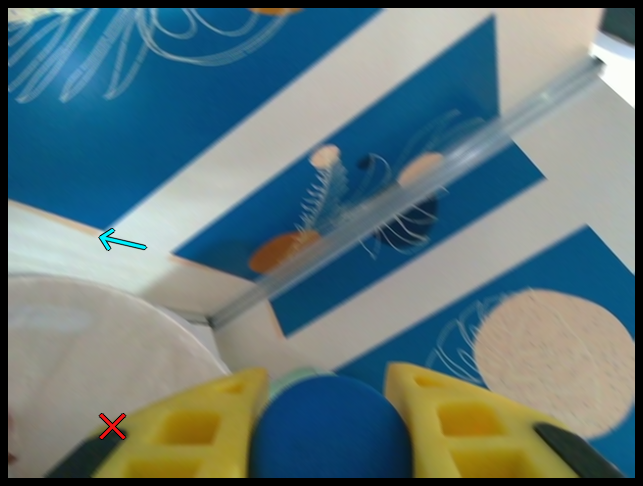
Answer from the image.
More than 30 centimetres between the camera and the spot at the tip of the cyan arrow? Yes
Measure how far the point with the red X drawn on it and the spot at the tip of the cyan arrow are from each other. Around 56.6 centimetres, point to point.
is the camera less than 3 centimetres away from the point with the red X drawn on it No
